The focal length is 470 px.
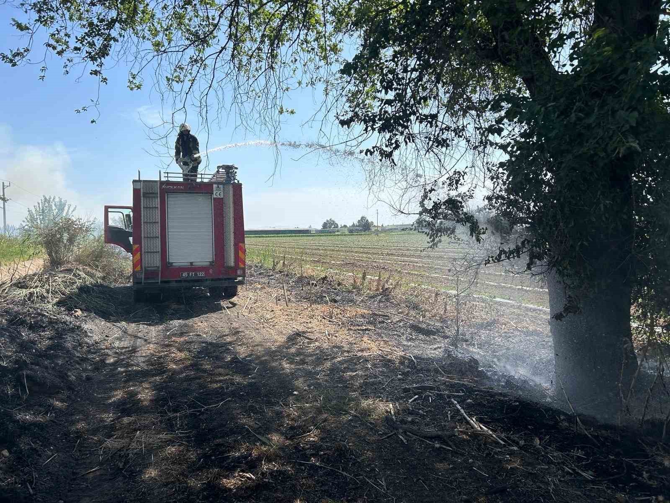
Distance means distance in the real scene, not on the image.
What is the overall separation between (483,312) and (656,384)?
5009mm

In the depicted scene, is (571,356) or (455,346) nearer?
(571,356)

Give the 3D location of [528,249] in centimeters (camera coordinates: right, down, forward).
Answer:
(196, -2, 480)

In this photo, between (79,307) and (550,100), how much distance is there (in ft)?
31.5

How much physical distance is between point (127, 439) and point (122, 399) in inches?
46.7

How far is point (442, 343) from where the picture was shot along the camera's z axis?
7.88m

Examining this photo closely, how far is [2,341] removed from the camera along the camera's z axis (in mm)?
6312

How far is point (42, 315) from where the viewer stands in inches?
329

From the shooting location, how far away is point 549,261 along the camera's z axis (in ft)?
14.6

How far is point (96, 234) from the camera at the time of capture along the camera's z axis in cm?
1499

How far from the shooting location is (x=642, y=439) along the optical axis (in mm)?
4270

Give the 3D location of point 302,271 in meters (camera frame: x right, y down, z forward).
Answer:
(-1.11, 0.69, 16.02)

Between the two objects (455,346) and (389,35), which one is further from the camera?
(455,346)

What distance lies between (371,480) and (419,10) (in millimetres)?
4704

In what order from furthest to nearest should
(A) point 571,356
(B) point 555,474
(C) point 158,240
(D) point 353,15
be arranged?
(C) point 158,240
(D) point 353,15
(A) point 571,356
(B) point 555,474

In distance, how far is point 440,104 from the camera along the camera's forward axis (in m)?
6.09

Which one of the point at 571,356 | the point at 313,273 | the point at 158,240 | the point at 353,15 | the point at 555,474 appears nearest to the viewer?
the point at 555,474

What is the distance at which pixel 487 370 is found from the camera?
6.53m

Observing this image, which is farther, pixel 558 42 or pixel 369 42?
pixel 369 42

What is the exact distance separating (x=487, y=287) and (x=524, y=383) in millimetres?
7120

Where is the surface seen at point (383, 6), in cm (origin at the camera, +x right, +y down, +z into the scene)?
(66, -334, 645)

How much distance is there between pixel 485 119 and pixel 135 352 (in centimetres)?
616

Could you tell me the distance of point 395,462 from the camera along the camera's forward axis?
3.78m
